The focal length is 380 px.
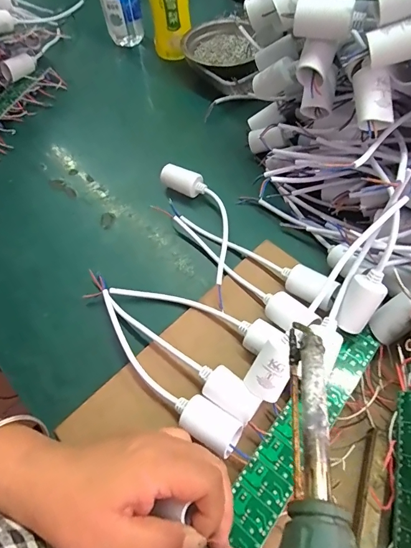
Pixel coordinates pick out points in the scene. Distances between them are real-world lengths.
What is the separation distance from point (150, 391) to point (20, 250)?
229 millimetres

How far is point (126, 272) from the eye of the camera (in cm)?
39.4

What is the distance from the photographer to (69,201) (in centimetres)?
46.0

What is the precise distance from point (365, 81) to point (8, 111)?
1.591 ft

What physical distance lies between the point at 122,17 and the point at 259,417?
629 millimetres

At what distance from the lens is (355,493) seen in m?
0.27

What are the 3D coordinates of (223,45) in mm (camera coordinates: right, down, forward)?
(27, -352, 566)

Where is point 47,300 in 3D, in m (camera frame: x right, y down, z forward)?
(-0.161, 0.027, 0.388)

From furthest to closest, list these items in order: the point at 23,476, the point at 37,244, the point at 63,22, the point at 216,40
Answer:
1. the point at 63,22
2. the point at 216,40
3. the point at 37,244
4. the point at 23,476

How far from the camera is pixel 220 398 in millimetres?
297

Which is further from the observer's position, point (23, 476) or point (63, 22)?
point (63, 22)

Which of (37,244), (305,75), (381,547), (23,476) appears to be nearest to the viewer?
(23,476)

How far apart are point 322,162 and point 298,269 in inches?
4.66

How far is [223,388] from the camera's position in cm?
29.9

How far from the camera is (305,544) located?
0.507 feet

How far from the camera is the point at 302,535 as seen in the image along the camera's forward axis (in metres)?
0.16

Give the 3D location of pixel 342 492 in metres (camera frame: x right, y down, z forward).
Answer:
(0.098, 0.155, 0.275)

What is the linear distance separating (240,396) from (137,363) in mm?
100

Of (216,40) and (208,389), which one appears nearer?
(208,389)

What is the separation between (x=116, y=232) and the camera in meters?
0.43

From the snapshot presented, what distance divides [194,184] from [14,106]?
321 millimetres

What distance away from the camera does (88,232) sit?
0.43 metres

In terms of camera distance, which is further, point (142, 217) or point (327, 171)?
point (142, 217)
